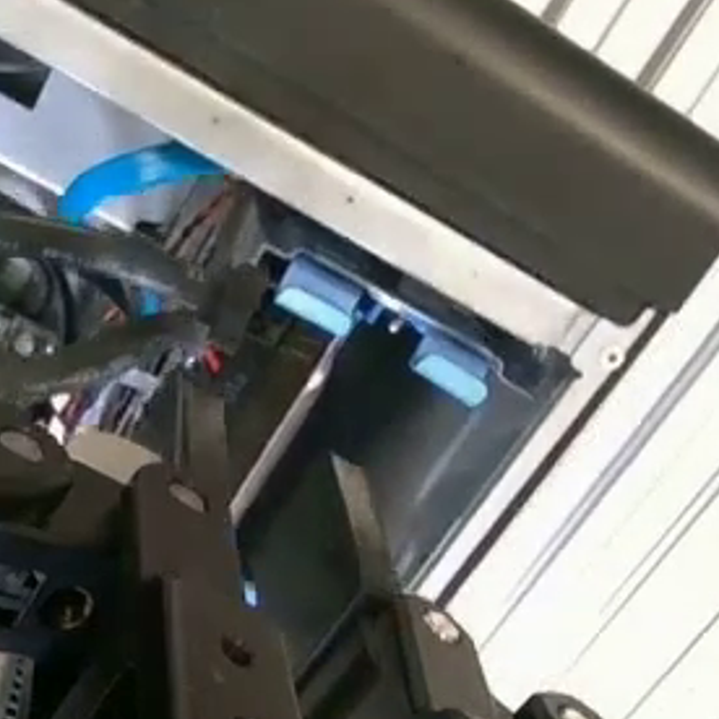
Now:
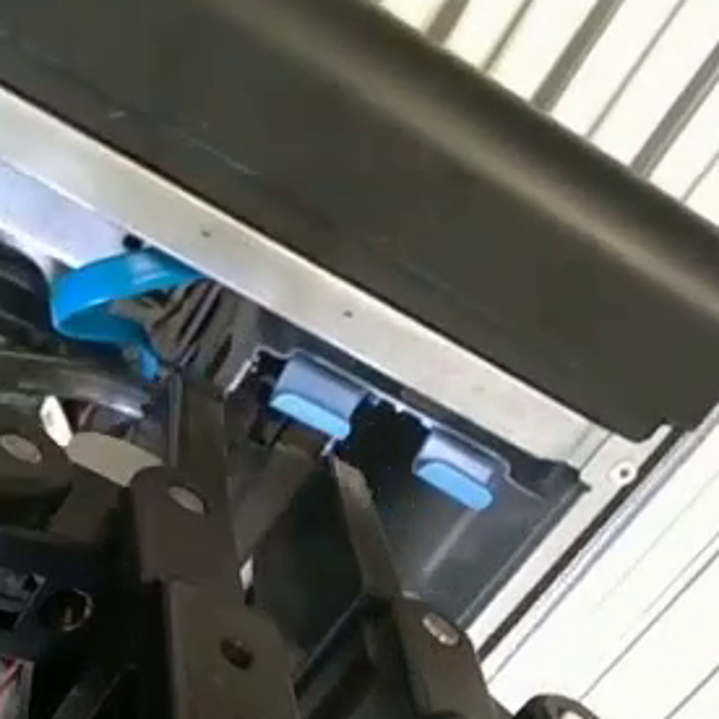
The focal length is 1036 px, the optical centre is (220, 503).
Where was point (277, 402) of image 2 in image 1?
[281, 298]
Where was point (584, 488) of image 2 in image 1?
[575, 375]
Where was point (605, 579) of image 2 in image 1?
[588, 547]
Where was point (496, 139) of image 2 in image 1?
[486, 29]
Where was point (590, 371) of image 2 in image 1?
[578, 255]
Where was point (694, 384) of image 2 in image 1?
[674, 266]
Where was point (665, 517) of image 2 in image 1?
[644, 482]
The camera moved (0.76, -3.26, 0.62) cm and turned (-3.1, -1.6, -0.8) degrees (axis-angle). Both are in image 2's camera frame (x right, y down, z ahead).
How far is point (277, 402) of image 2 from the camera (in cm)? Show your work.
Same point in image 1: (281, 298)
Lens distortion: small
Corrected for the turn = (281, 298) rotated by (3.1, 1.6, 0.8) degrees = (314, 240)
Parallax in y = 240 - 402 = -162 px
Pixels from centre = 240 - 503 = -263 px
Depth = (focal length × move down - pixels from centre × move ahead) / parallax = (1036 × (-3.26) - (-263) × 0.62) / (-162) = (-3377.36 - (-163.06)) / (-162) = -3214.3 / (-162) = 19.8 cm
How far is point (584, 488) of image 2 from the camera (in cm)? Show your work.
Same point in image 1: (575, 375)
Lens distortion: small
Corrected for the turn = (575, 375) rotated by (3.1, 1.6, 0.8) degrees = (613, 321)
Parallax in y = 321 - 488 = -167 px
Pixels from centre = 321 - 503 = -182 px
Depth = (focal length × move down - pixels from centre × move ahead) / parallax = (1036 × (-3.26) - (-182) × 0.62) / (-167) = (-3377.36 - (-112.84)) / (-167) = -3264.52 / (-167) = 19.5 cm
